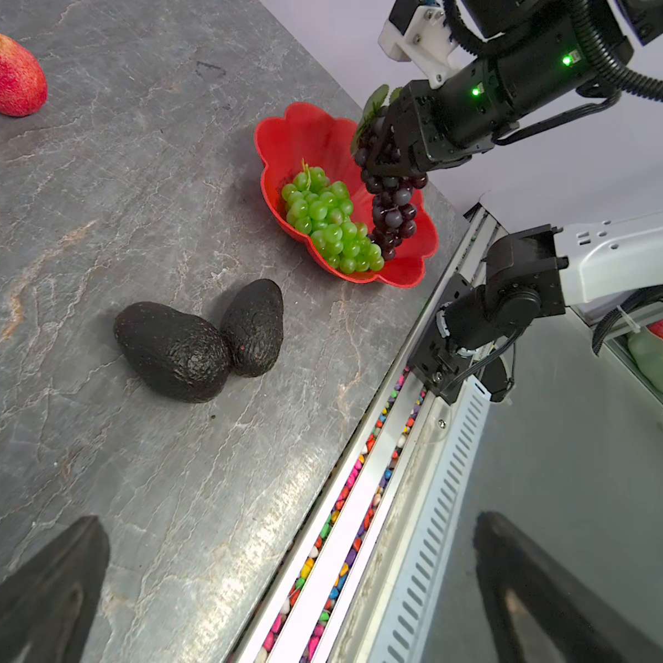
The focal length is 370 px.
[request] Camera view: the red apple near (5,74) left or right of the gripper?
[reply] left
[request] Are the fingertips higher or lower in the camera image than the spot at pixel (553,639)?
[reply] higher
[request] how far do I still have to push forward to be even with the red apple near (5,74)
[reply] 30 centimetres
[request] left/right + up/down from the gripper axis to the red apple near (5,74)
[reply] 22 centimetres left, 12 centimetres up
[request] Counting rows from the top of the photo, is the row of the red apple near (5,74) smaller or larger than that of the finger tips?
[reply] smaller
